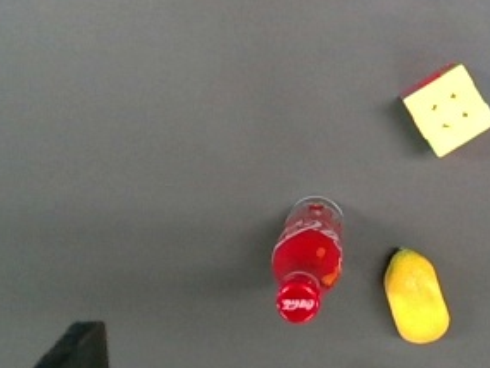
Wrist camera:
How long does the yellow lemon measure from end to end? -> ~8.2 centimeters
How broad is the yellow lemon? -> ~4.6 centimeters
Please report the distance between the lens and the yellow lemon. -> ~56.4 centimeters
